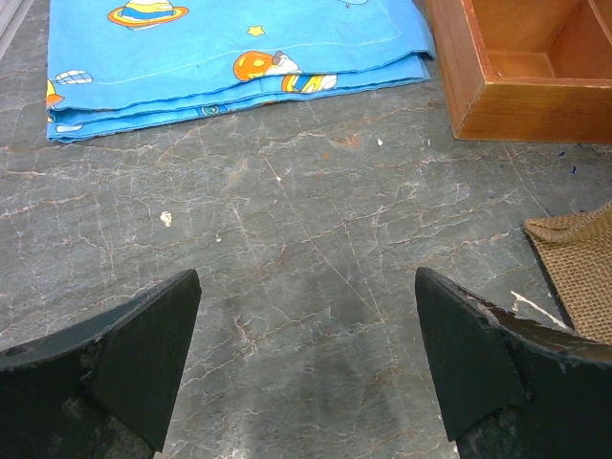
Estimate the camera's range to pixel x=48, y=240. Measure in cm. No need to be exact. Number only.
Answer:
21
Looking at this photo, what's the depth of pixel x=394, y=176? Measure in cm. No need to be exact. Number only.
Answer:
24
Is the camera more than 57 cm away from pixel x=561, y=183? Yes or no?
Answer:
No
Distance between pixel x=117, y=172 and pixel x=48, y=240 please
Measure in cm. No need to be exact. Number only.
Answer:
5
I'm wondering how far pixel x=535, y=192 is from pixel x=561, y=183. Measure in cm. No need to be exact. Number only.
Answer:
2
Estimate the camera's range to pixel x=117, y=172. Measure in cm. No need to be exact. Number only.
Answer:
23
depth check: pixel x=535, y=192 vs pixel x=296, y=368, which is farther
Answer:
pixel x=535, y=192
What depth would a depth sensor at the camera report for pixel x=162, y=32? Measure in cm. No need to be exact. Number only.
Answer:
28
